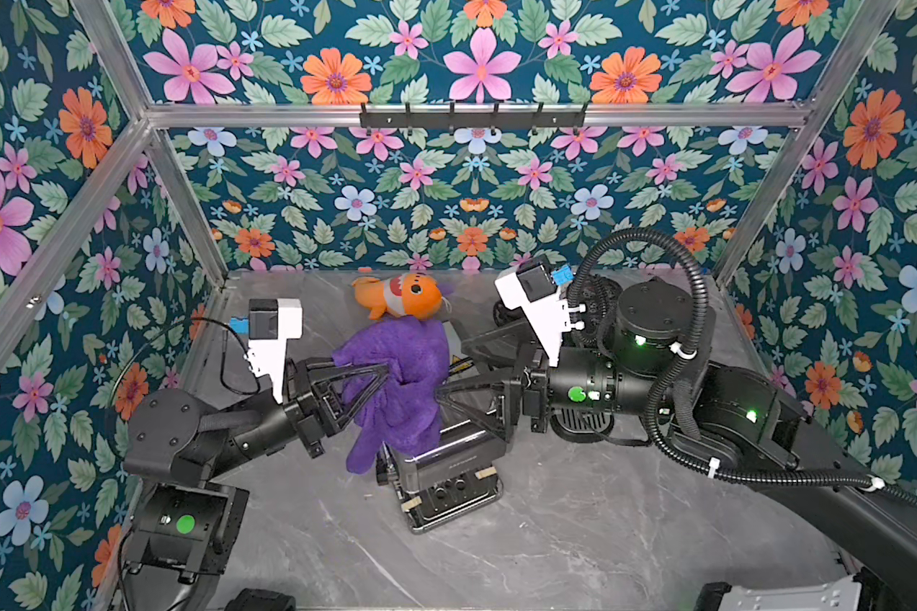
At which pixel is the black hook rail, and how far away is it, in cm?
(540, 119), 93.3 cm
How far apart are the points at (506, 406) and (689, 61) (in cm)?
77.1
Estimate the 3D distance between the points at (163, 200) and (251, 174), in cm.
18.2
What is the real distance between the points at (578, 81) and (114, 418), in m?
0.993
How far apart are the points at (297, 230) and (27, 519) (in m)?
0.695
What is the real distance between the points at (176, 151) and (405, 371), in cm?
78.8
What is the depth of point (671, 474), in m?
0.924
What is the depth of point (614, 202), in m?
1.126
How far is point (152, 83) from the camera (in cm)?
91.8
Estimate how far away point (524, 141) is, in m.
1.009
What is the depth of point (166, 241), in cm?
106.9
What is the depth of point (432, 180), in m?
1.081
